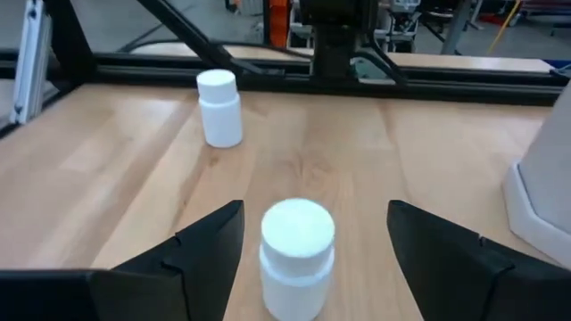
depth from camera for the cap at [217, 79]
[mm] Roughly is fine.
267 millimeters
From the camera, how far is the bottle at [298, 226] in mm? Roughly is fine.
139 millimeters
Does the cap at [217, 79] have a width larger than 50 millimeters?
No
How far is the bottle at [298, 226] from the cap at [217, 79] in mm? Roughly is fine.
181 millimeters
